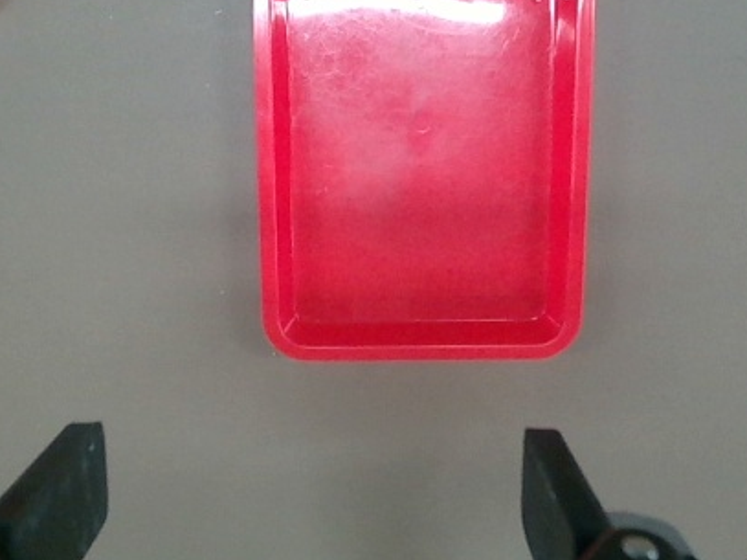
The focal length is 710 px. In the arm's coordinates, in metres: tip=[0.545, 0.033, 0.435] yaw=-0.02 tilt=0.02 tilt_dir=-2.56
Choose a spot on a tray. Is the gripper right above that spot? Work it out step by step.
Tray: at (274, 155)
Going straight down, the gripper lands at: (357, 190)
Gap right in the picture ≈ -0.065 m
Gap up in the picture ≈ 0.034 m
Picture right, in the arm's axes = (cos(yaw), sin(yaw)) = (cos(-0.02), sin(-0.02)) = (1.000, -0.020)
Picture up, in the arm's axes = (-sin(yaw), cos(yaw)) = (0.020, 1.000)
Move = gap right × picture right + gap up × picture up = -0.065 × (1.000, -0.020) + 0.034 × (0.020, 1.000) = (-0.064, 0.035) m
Target = tip + move = (0.545, 0.033) + (-0.064, 0.035) = (0.481, 0.068) m
Length of the move = √((-0.064)² + 0.035²) = 0.073 m
Lined up (within 0.02 m)? 0.073 ≥ 0.02, so no
